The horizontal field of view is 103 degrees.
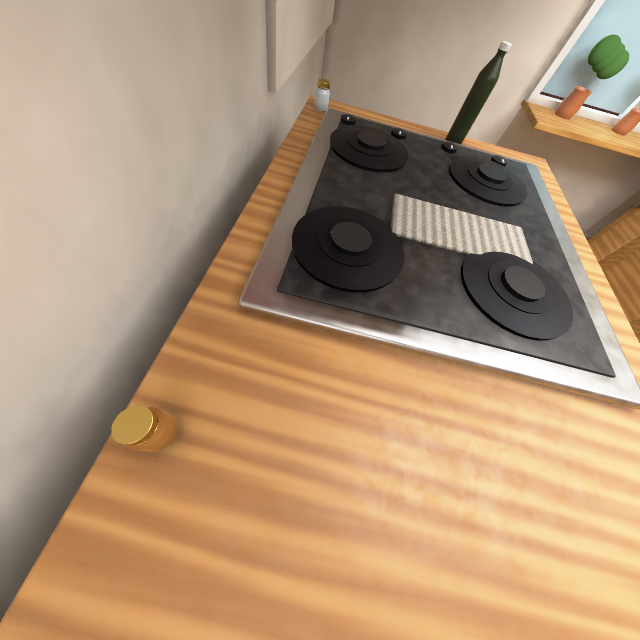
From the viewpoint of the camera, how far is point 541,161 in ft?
3.69

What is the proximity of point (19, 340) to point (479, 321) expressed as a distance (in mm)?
825

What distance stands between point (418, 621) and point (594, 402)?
55.5cm

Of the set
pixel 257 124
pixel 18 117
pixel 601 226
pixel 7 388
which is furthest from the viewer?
pixel 601 226

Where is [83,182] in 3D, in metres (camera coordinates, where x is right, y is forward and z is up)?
(-0.380, 0.406, 0.221)

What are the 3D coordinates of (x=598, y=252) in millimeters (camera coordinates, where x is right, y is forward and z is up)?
(2305, 2092, 559)

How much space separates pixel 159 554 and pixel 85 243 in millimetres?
491

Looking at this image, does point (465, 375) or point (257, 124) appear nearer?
point (465, 375)

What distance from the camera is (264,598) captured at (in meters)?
0.33

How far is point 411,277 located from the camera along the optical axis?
60.4 centimetres

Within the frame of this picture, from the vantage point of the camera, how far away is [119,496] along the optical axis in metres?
0.36

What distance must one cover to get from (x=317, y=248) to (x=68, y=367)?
0.53m

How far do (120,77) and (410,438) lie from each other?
2.599 ft

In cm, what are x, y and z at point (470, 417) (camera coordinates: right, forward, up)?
(29.1, 49.0, -18.9)

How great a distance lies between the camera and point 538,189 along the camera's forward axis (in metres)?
0.94

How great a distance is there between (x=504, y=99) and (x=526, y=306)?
7.196 ft

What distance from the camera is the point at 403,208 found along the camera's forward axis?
71.8cm

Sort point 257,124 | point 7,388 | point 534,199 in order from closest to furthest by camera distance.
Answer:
1. point 7,388
2. point 534,199
3. point 257,124

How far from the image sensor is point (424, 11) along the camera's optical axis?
1584mm

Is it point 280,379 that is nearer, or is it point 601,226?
point 280,379

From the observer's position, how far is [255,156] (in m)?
1.07

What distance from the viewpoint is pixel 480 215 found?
0.78 m

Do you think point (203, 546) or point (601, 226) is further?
point (601, 226)
